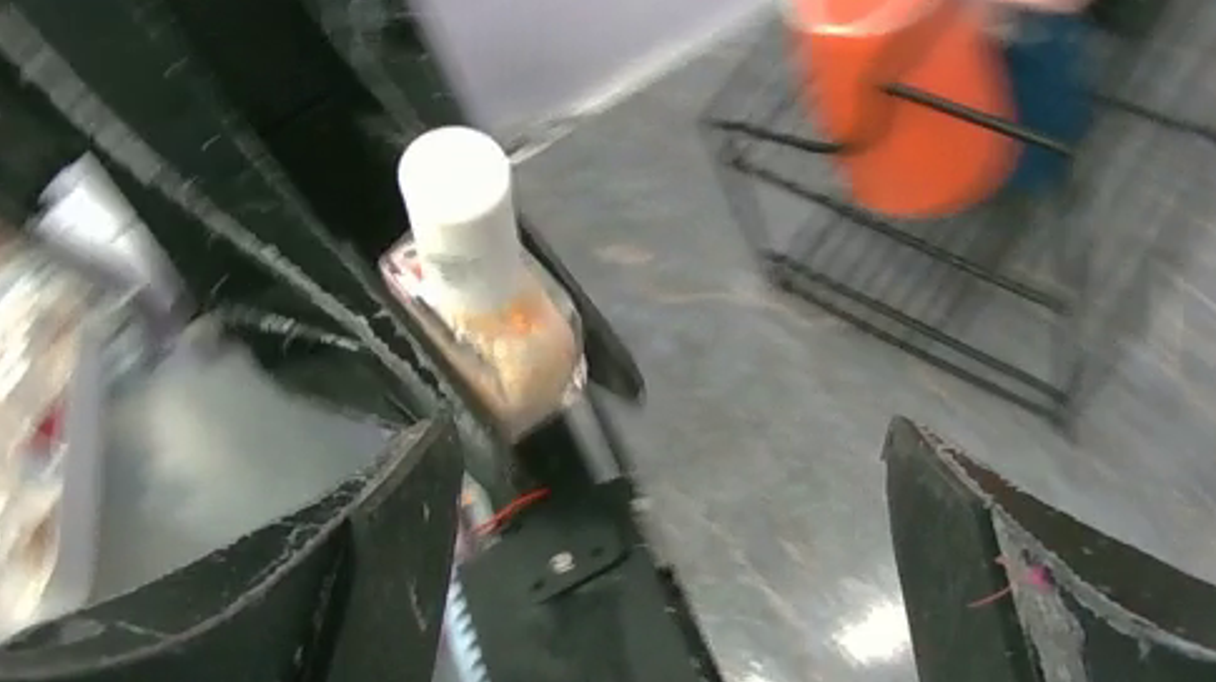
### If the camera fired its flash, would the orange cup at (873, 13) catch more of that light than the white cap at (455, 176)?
No.

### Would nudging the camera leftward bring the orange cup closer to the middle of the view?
No.

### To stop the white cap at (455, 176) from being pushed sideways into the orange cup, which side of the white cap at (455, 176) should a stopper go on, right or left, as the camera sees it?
Right.

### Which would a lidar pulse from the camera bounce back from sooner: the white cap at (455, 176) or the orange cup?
The white cap.

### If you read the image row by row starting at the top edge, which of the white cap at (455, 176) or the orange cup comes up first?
The orange cup.

